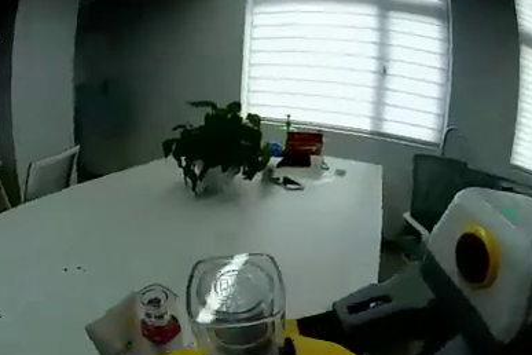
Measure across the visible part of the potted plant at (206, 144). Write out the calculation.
Real size ≈ 34.8 cm
Edge pixels: (170, 156), (260, 127)
Apparent size = √((260 - 170)² + (156 - 127)²) = 95 px
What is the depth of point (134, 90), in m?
2.848
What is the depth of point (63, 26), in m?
2.074
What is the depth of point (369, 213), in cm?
94.0
